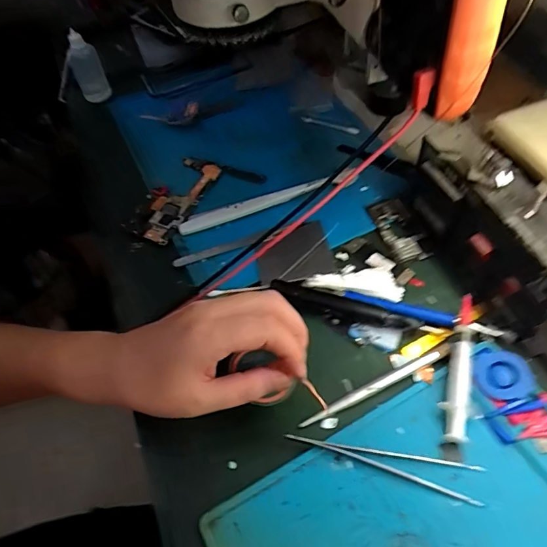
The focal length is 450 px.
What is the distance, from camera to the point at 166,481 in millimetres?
315

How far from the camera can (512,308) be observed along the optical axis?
0.340 m

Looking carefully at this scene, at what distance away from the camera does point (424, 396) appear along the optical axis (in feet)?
1.063

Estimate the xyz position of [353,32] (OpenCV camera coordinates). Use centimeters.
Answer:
(7.1, -21.2, 39.7)

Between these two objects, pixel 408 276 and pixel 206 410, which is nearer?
pixel 206 410

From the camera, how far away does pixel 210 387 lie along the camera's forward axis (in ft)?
0.927

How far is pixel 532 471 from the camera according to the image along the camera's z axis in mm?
290

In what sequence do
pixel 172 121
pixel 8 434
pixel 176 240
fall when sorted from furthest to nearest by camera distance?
1. pixel 8 434
2. pixel 172 121
3. pixel 176 240

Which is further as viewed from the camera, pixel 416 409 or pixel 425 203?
pixel 425 203

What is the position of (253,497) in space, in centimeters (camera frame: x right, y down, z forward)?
(-1.3, 14.7, 29.4)

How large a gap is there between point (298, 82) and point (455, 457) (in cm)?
46.8

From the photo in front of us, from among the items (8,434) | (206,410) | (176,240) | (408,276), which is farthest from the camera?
(8,434)

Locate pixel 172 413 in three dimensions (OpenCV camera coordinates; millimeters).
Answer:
(-66, 91, 290)

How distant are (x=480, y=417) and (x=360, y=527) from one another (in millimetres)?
111

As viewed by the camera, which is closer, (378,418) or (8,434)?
(378,418)

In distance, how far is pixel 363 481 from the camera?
0.966ft

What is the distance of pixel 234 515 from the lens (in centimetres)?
28.7

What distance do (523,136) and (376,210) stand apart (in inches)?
5.47

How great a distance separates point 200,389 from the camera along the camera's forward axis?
0.281 m

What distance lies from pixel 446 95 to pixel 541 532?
0.275 meters

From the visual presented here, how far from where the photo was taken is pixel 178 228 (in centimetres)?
43.8

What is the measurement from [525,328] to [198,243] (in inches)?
11.60

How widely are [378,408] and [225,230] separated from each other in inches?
8.92
